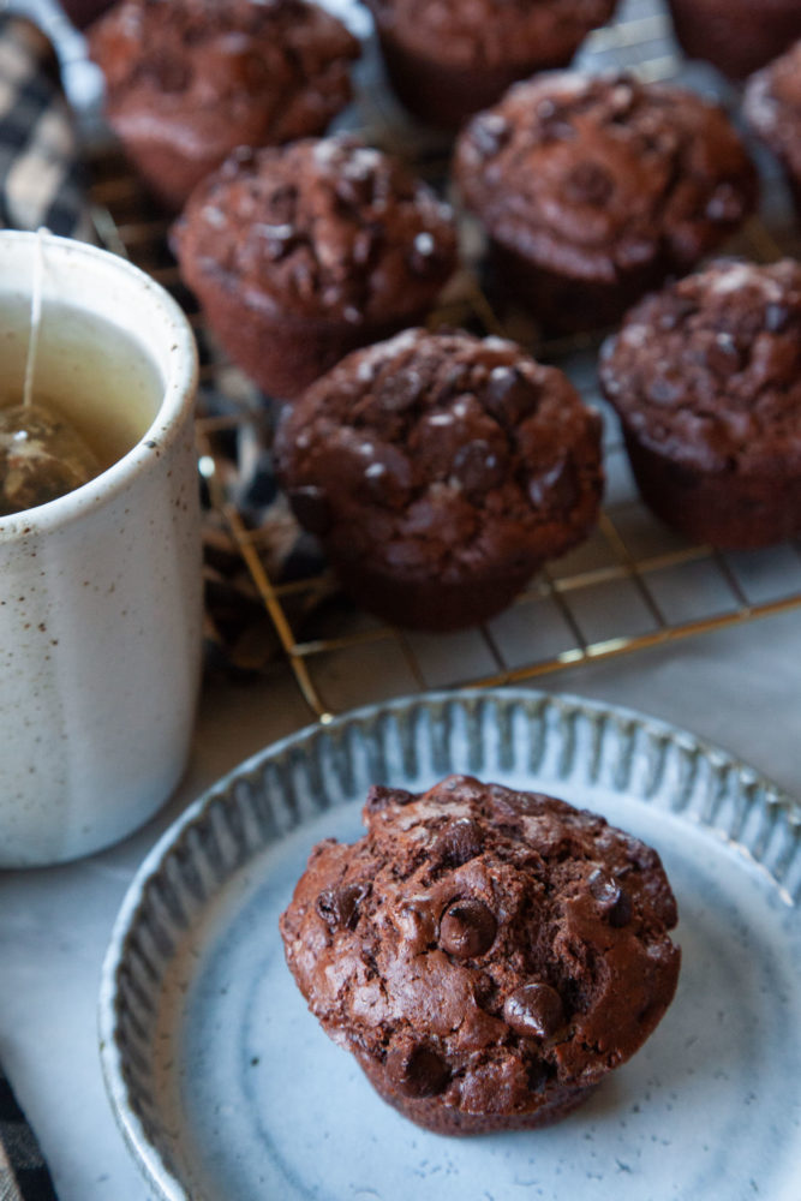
How wide is the blurred muffin in background near x=441, y=473 where the fingers would close on it?
[A] 0.129m
[B] 0.073m
Answer: B
How wide is the cracked muffin crust near x=483, y=952, for grasping purposes?
[A] 0.110m
[B] 0.073m
[C] 0.248m
[D] 0.165m
Answer: B
The cracked muffin crust near x=483, y=952 and the blurred muffin in background near x=441, y=473: which of them is farther from the lens?
[A] the blurred muffin in background
[B] the cracked muffin crust
Answer: A
